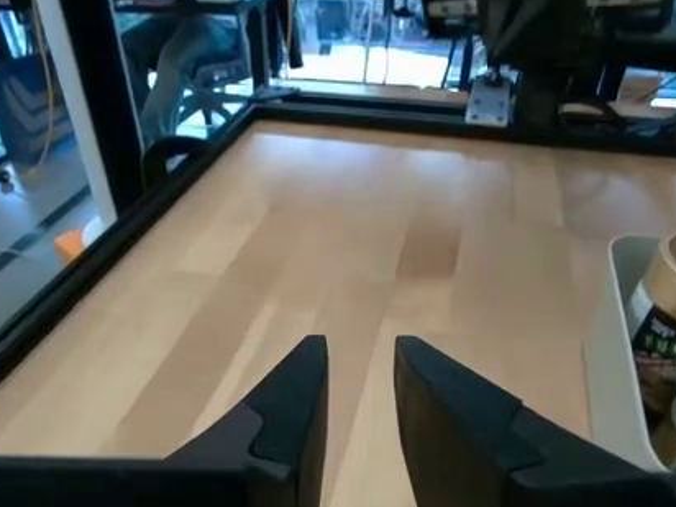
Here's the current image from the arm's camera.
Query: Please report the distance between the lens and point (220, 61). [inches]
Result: Around 100.3in
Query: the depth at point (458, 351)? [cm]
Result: Around 38.4cm
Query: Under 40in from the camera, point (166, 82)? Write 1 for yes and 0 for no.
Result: 0
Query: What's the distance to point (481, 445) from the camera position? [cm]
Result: Around 6.3cm
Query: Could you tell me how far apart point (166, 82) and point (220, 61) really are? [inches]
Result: Around 11.0in
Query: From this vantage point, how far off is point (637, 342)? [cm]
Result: Around 29.9cm
